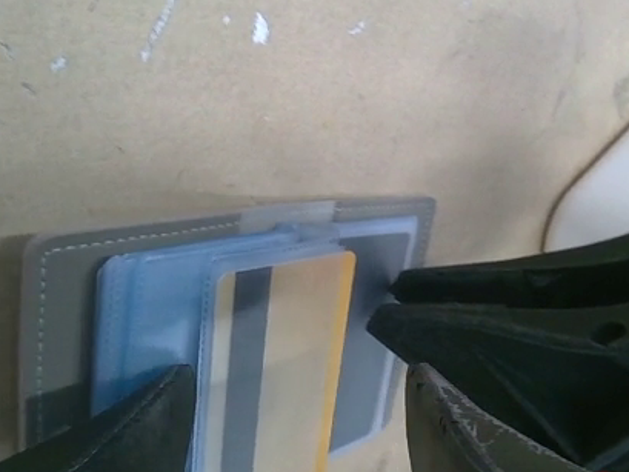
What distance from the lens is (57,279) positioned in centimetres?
13.0

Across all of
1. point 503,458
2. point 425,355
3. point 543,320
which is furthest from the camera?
point 425,355

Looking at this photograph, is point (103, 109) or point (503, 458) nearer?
point (503, 458)

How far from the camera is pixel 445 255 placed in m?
0.260

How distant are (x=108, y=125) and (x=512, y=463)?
0.109 metres

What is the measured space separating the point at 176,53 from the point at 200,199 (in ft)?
0.122

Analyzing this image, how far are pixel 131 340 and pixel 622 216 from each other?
257 millimetres

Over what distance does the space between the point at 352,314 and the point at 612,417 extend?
0.088 m

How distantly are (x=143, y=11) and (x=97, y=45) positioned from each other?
1.3cm

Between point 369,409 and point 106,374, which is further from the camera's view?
point 369,409

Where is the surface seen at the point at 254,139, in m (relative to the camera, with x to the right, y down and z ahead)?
(-0.016, -0.026, 0.167)

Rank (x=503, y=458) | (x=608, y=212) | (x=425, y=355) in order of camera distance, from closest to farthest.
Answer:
1. (x=503, y=458)
2. (x=425, y=355)
3. (x=608, y=212)

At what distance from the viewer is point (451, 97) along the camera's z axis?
0.227 metres

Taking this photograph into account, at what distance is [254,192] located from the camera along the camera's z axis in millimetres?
173

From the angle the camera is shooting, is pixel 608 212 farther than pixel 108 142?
Yes

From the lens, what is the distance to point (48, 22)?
0.123 m

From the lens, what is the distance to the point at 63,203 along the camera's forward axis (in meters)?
0.135

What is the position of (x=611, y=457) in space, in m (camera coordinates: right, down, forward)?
(0.082, 0.061, 0.158)

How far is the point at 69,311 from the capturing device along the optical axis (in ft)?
0.436

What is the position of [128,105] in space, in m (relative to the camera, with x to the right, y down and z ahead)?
(-0.042, -0.030, 0.139)

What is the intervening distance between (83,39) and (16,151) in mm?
27

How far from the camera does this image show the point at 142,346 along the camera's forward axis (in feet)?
0.466

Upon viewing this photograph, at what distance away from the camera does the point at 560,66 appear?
281 millimetres
